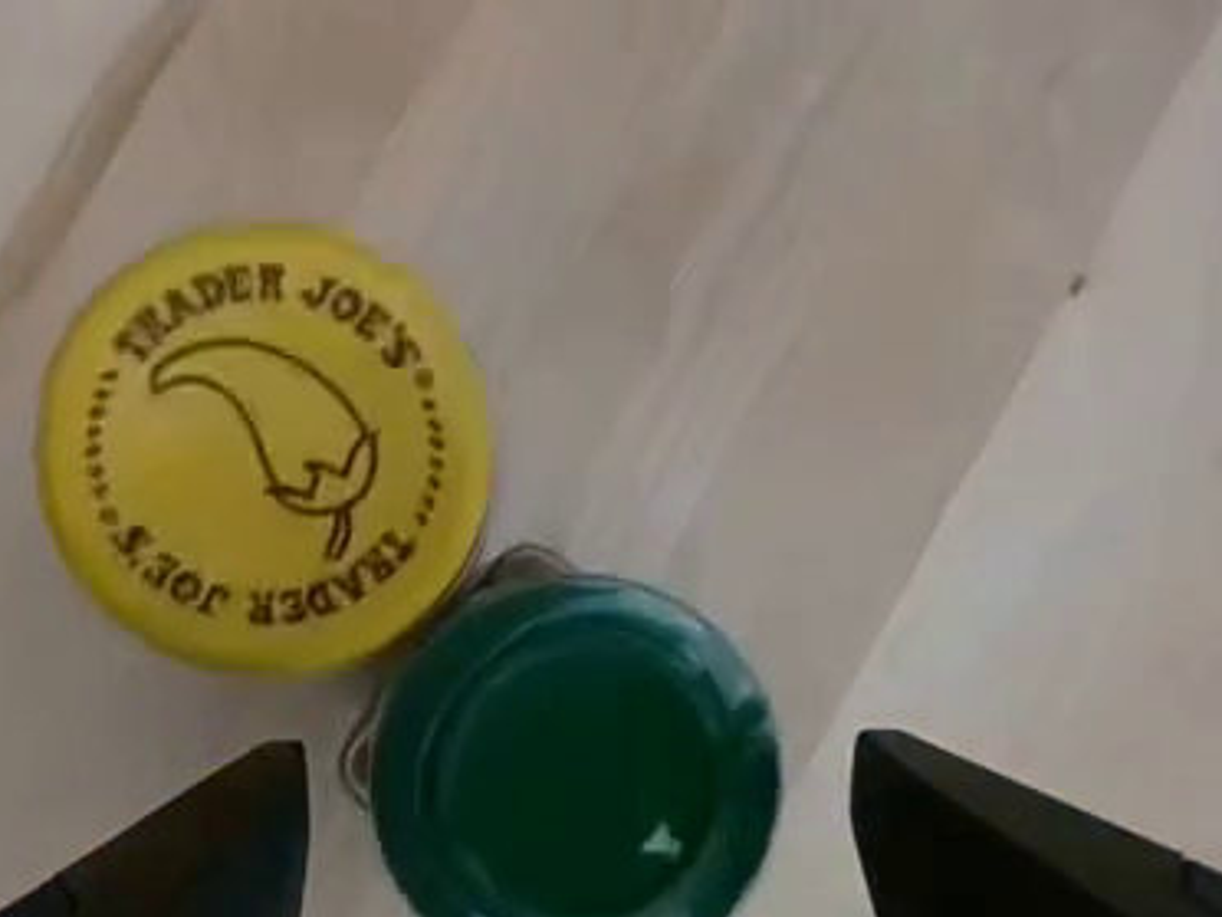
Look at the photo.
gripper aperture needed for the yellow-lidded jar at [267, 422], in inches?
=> approximately 1.8 in
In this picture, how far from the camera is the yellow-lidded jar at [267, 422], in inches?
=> approximately 4.4 in
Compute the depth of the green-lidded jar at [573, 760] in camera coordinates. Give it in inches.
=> approximately 4.4 in
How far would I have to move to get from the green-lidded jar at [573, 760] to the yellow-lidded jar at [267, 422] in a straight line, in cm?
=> approximately 4.8 cm
